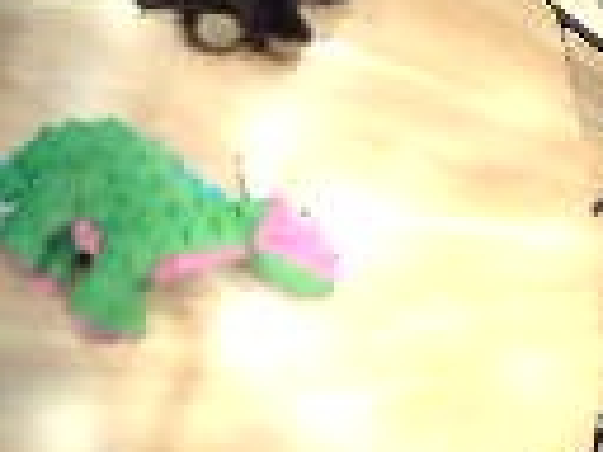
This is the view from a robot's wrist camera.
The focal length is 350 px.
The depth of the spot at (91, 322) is 7.5 inches.
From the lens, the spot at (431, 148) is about 13.5 inches away.
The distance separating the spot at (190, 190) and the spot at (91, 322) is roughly 4.1 inches.
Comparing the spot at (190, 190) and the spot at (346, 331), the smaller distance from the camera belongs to the spot at (190, 190).
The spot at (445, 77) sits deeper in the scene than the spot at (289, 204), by 4.0 inches.
